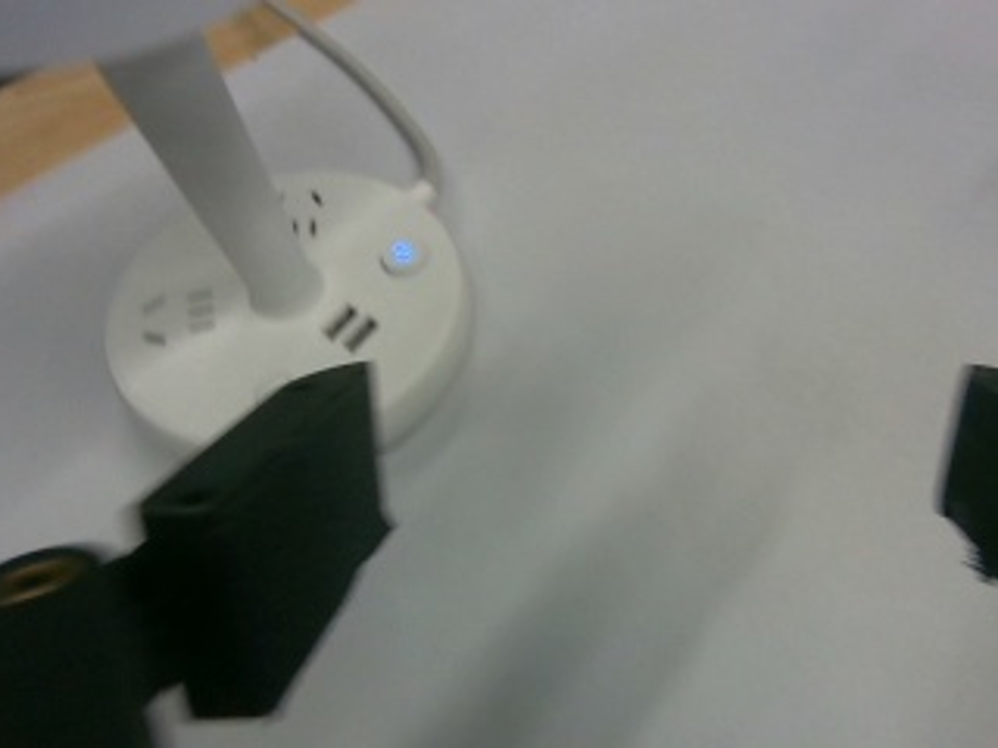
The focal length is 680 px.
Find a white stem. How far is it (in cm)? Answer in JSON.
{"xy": [169, 85], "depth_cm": 14.7}
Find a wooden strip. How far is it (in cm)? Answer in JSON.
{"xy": [45, 116], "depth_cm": 32.8}
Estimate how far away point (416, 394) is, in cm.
21.8
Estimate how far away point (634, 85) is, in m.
0.332
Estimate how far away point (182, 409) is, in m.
0.203
